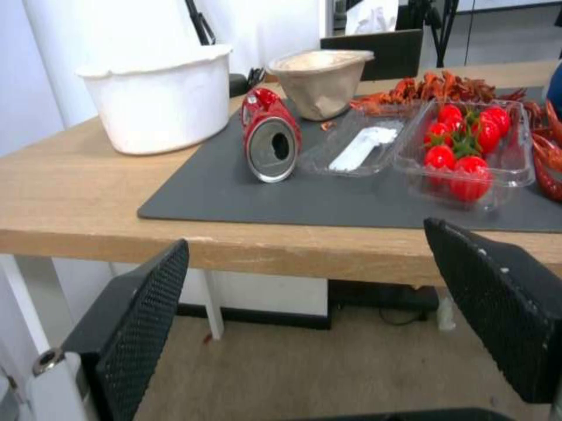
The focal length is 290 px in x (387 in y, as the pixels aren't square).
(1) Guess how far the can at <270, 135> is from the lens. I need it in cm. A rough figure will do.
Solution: Somewhere near 29 cm.
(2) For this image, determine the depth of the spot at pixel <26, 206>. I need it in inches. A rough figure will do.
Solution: 13 in from the camera.
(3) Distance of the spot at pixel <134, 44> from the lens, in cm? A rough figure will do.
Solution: Somewhere near 86 cm.
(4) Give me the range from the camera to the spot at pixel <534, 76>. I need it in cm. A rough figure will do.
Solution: It's 59 cm away.
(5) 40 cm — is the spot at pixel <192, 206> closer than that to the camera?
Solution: yes
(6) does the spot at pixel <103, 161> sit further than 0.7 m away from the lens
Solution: no
